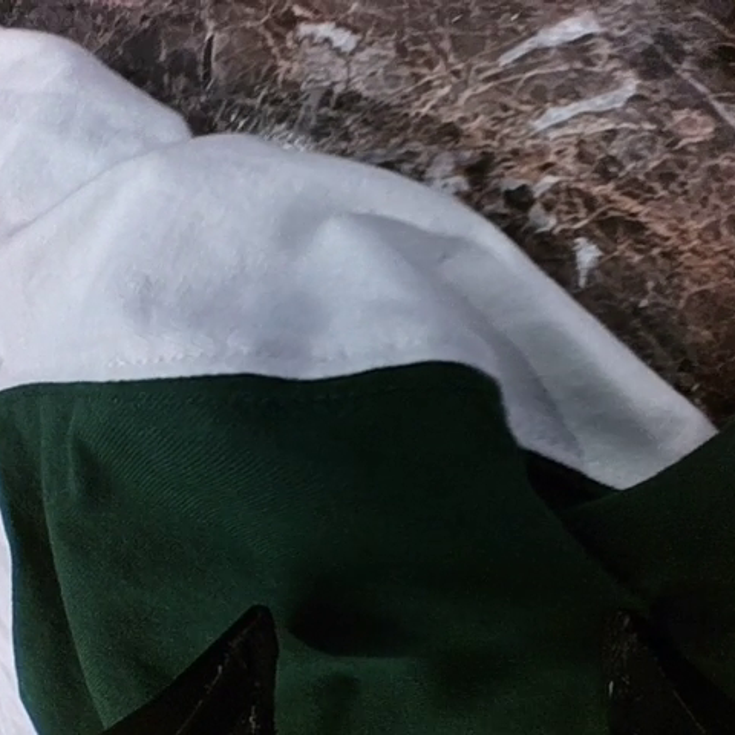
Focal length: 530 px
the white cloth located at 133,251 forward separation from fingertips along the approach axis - 20 millimeters
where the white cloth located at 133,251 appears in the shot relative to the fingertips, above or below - Above
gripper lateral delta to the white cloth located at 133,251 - Left 55 millimeters
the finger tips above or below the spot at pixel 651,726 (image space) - Above
